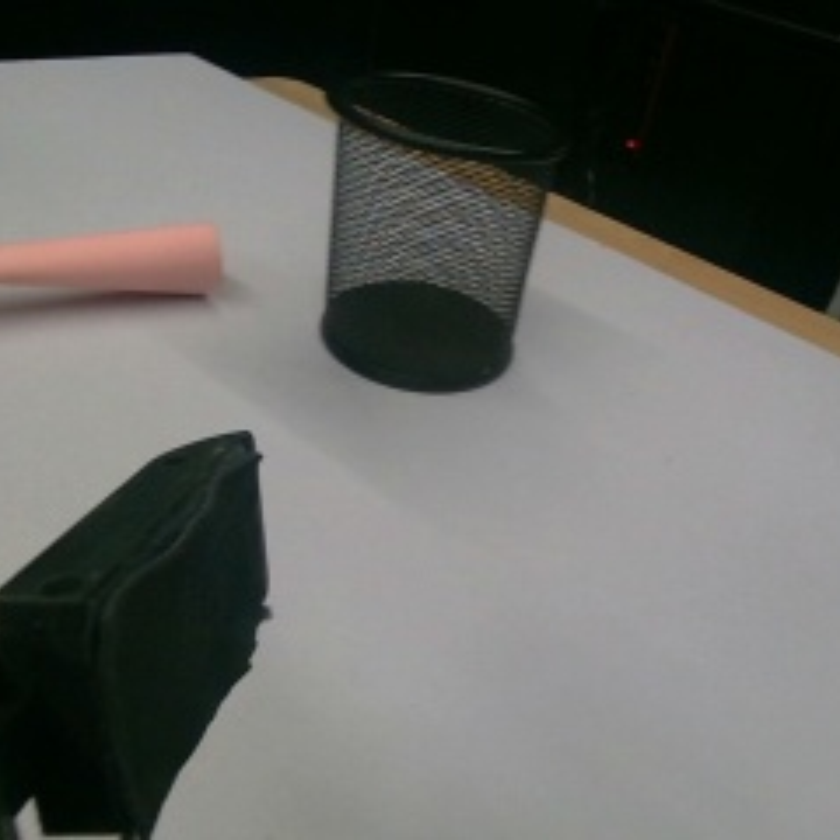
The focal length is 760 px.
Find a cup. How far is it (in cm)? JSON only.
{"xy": [453, 148], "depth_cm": 24.1}
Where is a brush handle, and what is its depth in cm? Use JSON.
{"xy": [159, 260], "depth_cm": 30.2}
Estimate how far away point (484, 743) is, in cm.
18.5
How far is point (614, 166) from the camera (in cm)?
191.1
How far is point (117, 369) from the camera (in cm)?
27.4
